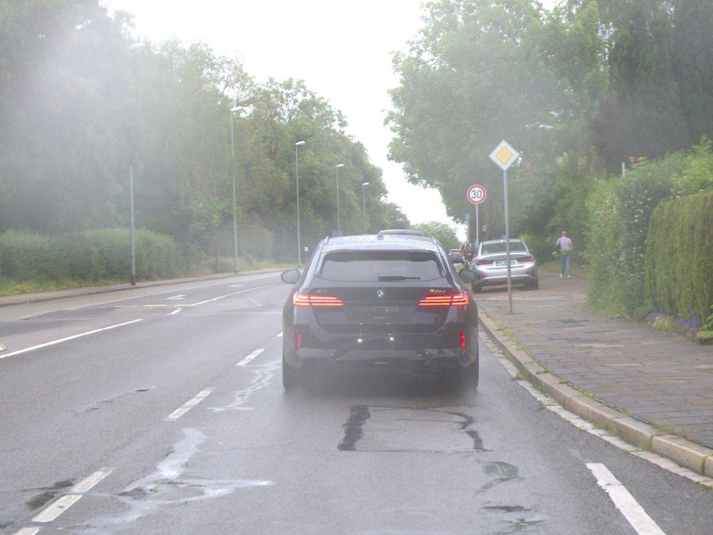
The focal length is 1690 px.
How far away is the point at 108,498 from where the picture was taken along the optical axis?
9862 mm

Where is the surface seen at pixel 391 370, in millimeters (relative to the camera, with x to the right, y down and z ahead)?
(318, 913, 15038)

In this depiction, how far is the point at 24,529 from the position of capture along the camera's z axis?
8.78 meters

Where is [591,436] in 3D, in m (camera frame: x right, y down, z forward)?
(1.79, 1.28, 12.80)

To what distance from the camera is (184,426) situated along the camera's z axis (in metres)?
13.5

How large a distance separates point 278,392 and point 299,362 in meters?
0.32

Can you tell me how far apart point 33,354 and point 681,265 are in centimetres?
908

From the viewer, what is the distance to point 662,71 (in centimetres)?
5454

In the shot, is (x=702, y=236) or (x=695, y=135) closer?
(x=702, y=236)

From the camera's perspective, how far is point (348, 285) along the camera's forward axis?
15.2 metres

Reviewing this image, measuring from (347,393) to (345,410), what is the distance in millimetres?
155

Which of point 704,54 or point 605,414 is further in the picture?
point 704,54

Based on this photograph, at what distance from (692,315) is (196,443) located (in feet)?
41.2

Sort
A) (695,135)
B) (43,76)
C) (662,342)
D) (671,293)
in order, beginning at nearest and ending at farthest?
(662,342), (671,293), (695,135), (43,76)

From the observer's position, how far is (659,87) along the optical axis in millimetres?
54268

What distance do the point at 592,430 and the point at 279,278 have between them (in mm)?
3350

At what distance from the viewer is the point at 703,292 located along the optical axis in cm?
2198

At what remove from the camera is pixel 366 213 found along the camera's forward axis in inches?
595

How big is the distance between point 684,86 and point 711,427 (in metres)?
43.0

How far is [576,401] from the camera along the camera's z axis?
588 inches

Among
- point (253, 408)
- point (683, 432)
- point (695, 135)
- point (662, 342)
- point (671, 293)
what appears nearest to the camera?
point (683, 432)

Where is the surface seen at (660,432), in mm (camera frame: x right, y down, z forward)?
(2246, 1207, 12408)

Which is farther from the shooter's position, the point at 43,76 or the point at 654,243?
the point at 43,76
